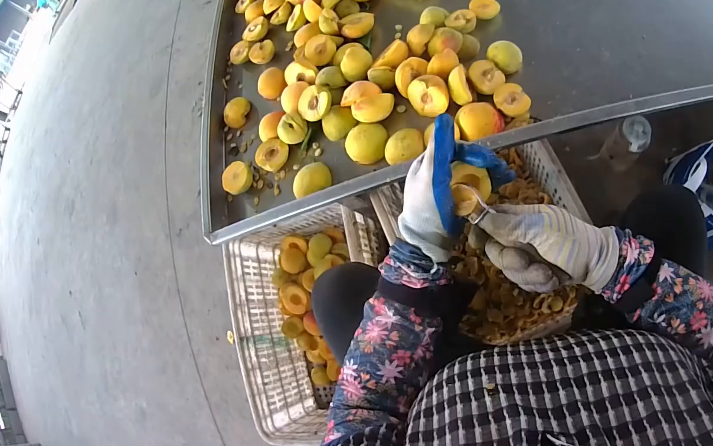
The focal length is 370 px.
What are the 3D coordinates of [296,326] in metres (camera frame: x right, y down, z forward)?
(-0.180, 0.291, 1.008)

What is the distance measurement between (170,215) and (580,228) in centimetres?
163.5

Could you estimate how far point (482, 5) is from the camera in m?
0.551

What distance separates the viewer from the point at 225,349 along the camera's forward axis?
1.209 meters

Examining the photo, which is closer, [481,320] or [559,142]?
[481,320]

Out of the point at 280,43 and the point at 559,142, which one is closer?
the point at 280,43

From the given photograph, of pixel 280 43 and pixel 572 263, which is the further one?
pixel 280 43

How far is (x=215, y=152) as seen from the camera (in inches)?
29.34

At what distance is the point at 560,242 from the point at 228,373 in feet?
4.029

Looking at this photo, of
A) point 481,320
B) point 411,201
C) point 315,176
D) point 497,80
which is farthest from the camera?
point 481,320

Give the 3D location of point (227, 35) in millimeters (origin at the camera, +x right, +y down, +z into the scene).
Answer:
(-375, -498, 855)

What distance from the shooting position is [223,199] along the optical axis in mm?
727

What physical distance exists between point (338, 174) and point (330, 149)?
0.047 m

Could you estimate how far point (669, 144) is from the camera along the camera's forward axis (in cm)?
75.7

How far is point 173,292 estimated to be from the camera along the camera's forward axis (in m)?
1.416

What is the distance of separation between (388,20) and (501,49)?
28.9 cm

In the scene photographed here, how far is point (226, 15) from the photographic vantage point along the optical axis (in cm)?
87.0

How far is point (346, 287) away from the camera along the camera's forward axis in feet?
1.613

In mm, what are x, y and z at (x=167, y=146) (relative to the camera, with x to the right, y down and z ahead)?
(-989, -386, 1672)

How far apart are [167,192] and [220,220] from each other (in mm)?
1100

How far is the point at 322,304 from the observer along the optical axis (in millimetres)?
496

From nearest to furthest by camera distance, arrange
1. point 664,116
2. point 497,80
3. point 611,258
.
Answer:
point 611,258, point 497,80, point 664,116

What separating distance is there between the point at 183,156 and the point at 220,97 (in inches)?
36.96
